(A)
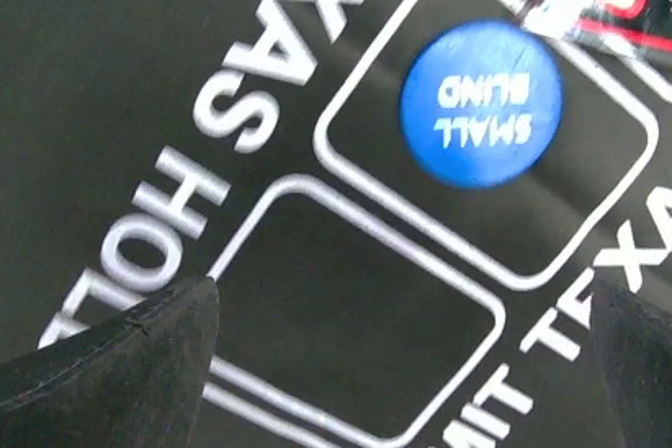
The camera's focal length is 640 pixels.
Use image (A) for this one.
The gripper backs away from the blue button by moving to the left.
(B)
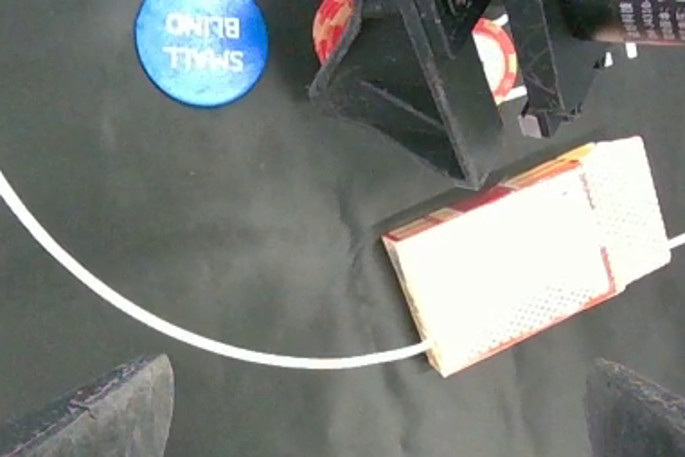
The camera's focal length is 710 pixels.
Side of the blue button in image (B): left.
